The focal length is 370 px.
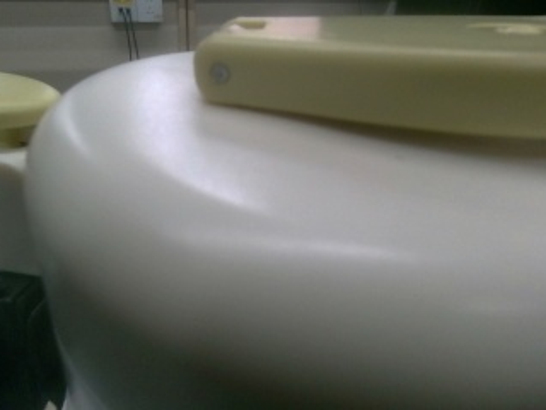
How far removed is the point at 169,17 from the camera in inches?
50.23

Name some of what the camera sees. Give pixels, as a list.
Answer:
- cream lid [354,89]

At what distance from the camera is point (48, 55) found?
115.1 centimetres

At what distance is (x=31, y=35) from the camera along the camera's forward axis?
1.099 metres

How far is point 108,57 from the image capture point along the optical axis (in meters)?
1.244

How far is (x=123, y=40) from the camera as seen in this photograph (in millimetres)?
1238

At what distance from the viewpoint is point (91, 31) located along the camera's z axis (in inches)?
46.22
